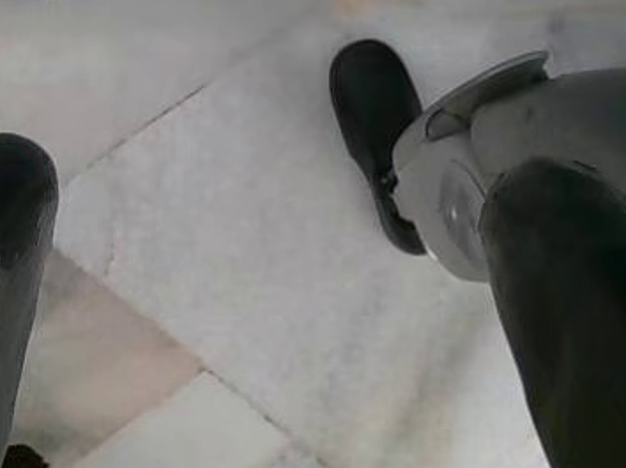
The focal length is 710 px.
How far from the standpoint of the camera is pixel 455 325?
2.025 ft

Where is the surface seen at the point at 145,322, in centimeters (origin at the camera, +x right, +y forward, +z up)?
(-14.1, 59.6, -7.5)

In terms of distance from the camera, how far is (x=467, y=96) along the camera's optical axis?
11.61 inches

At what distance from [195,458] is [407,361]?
0.199 m

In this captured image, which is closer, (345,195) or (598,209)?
(598,209)

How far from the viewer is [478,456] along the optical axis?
640 mm

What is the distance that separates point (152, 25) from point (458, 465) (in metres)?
0.448

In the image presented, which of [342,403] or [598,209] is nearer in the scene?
[598,209]

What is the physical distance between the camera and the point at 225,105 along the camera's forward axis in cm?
56.9

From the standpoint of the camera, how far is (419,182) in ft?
1.324

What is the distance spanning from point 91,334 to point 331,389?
209 millimetres

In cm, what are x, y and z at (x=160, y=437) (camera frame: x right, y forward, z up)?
(-13.1, 61.4, -17.4)

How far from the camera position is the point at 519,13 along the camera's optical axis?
1.854ft

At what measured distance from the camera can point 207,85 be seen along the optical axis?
0.564 meters

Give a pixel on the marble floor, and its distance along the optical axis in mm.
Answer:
(179, 281), 594 mm

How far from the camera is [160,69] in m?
0.557

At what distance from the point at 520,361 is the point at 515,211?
0.020 metres

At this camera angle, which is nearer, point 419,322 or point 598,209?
point 598,209
